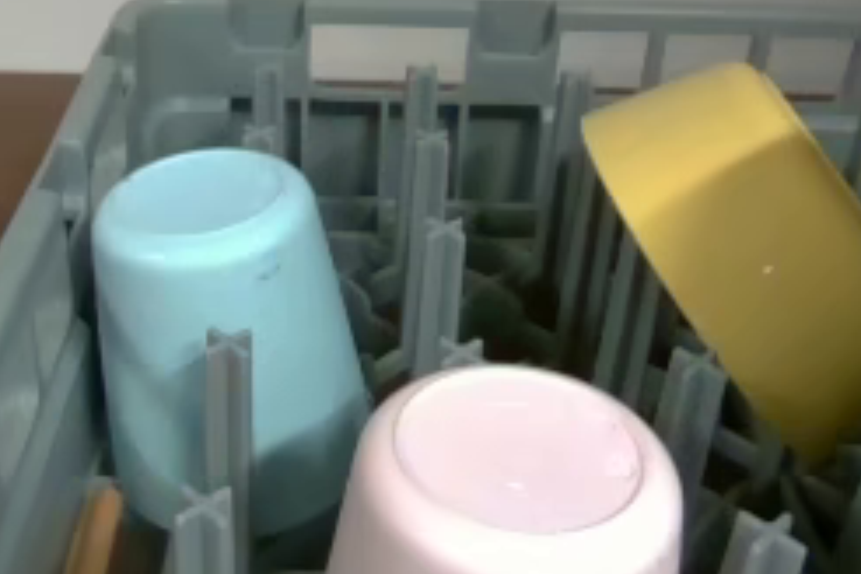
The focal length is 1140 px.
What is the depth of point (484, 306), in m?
0.407
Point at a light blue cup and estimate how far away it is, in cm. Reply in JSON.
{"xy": [211, 250], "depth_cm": 26.8}
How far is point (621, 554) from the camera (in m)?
0.183
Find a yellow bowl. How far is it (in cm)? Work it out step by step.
Location: (761, 243)
Opposite edges: (679, 307), (845, 184)
Apparent span = √((845 - 679)² + (307 - 184)²) = 207 px
True span ≈ 5.0 cm
Distance = focal length × true span / apparent span = 1140 × 5.0 / 207 = 27.5 cm
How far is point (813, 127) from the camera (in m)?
0.404
